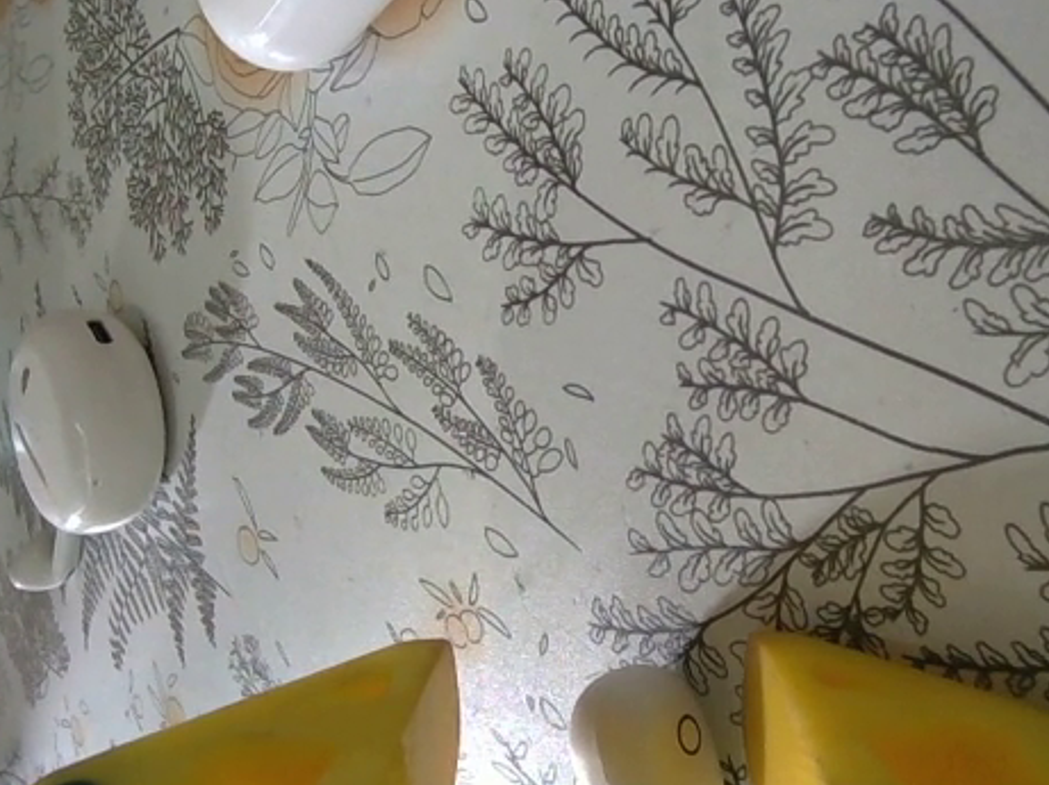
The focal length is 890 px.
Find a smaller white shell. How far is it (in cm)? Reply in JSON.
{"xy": [85, 422], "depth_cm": 17.9}
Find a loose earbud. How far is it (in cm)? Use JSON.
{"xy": [642, 763], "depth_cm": 9.3}
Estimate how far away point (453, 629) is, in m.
0.131
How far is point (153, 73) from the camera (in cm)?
18.0
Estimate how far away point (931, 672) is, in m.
0.083
